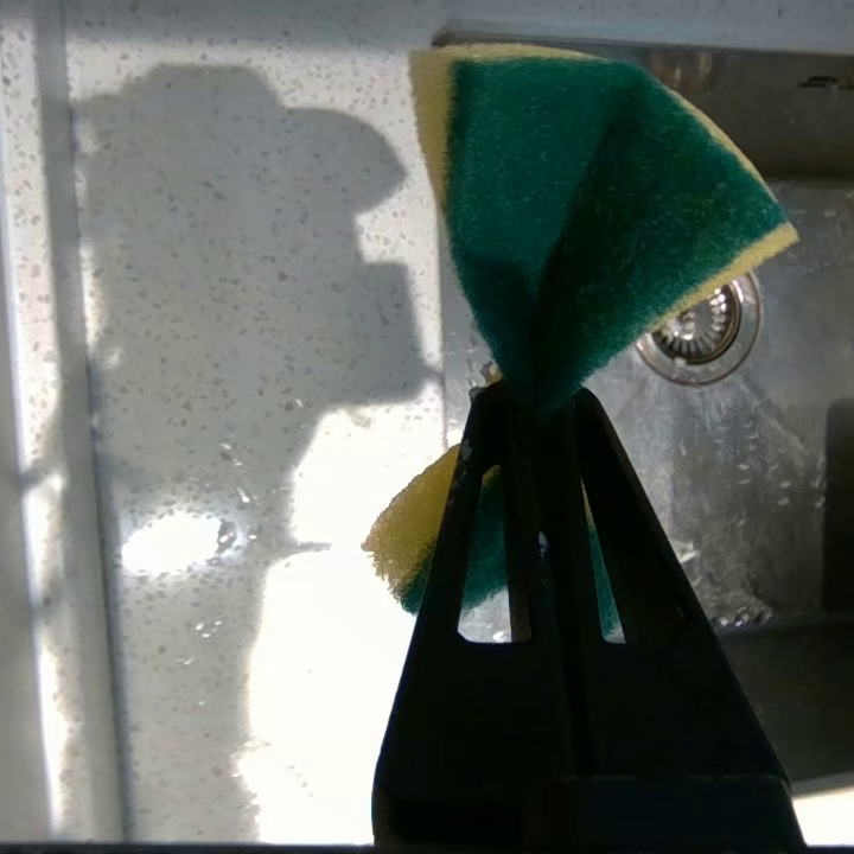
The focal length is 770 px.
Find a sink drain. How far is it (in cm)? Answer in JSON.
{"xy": [694, 348], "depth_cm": 59.9}
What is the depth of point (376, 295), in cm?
34.6
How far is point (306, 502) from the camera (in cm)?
34.4
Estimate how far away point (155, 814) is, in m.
0.339
